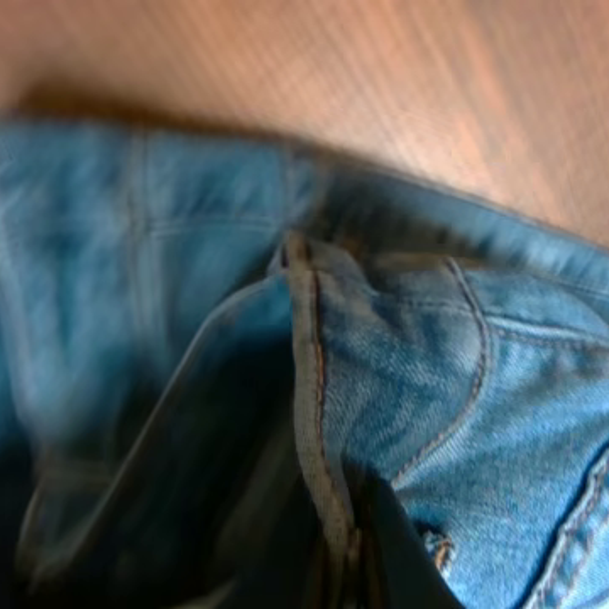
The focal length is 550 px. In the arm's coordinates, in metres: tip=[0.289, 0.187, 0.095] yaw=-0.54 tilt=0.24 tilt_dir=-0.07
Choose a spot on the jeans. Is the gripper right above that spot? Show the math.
Jeans: pixel (251, 318)
Going straight down, the gripper lands at: (279, 302)
Offset right in the picture ≈ -0.011 m
Offset up in the picture ≈ 0.004 m
Picture right, in the arm's axes = (cos(yaw), sin(yaw)) = (cos(-0.54), sin(-0.54)) = (0.858, -0.514)
Picture up, in the arm's axes = (-sin(yaw), cos(yaw)) = (0.514, 0.858)
Move = offset right · picture right + offset up · picture up = -0.011 · (0.858, -0.514) + 0.004 · (0.514, 0.858) = (-0.007, 0.009) m
Target = tip + move = (0.289, 0.187) + (-0.007, 0.009) = (0.282, 0.196) m
Distance to move = √((-0.007)² + 0.009²) = 0.011 m
Lined up (within 0.02 m)? 0.011 < 0.02, so yes
